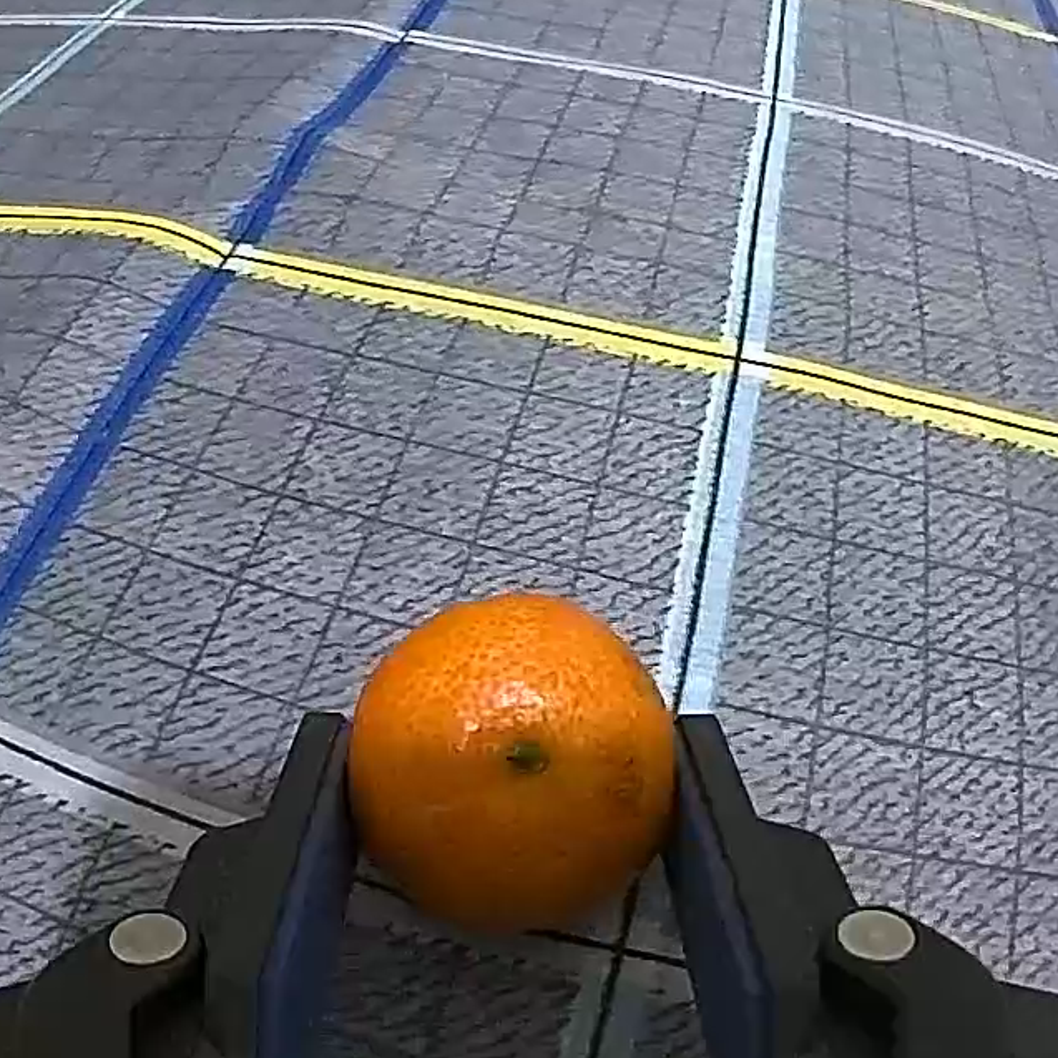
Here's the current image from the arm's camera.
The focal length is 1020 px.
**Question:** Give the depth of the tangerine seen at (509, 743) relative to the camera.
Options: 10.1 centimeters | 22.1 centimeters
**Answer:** 10.1 centimeters

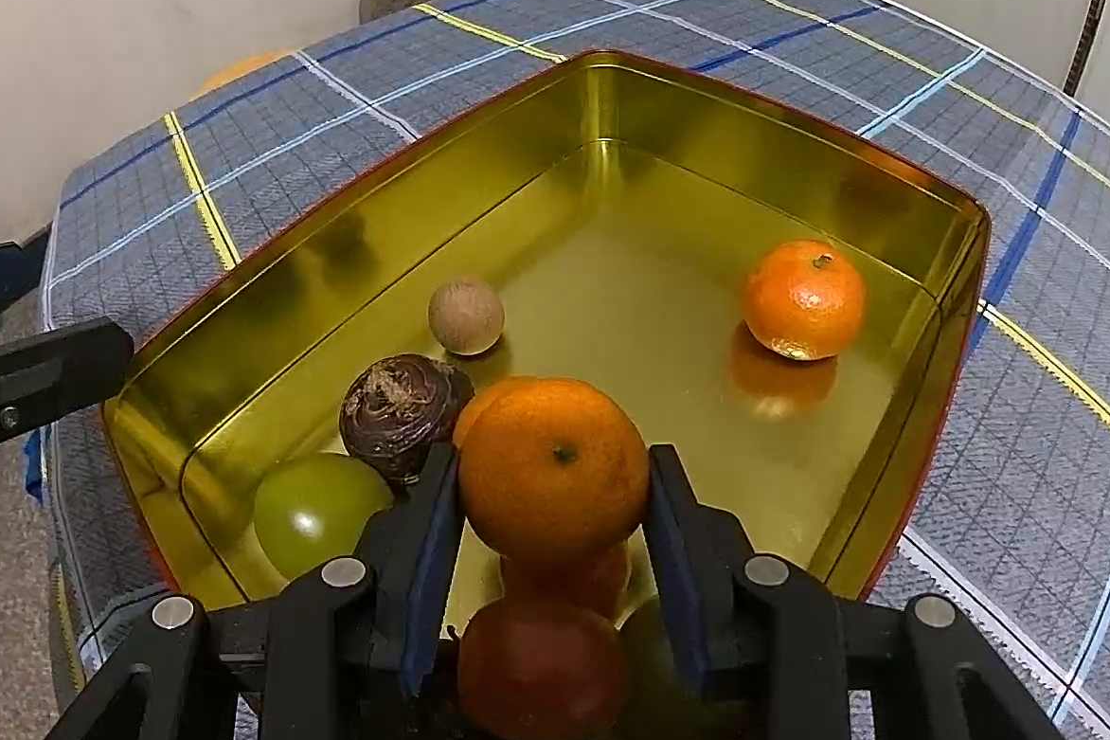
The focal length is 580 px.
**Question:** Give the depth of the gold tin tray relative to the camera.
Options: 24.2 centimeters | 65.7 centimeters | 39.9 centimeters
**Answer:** 24.2 centimeters

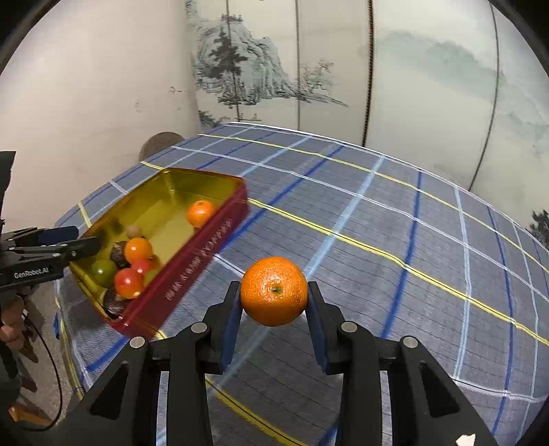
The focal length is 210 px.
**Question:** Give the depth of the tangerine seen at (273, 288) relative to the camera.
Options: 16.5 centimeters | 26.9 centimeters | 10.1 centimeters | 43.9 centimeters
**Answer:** 10.1 centimeters

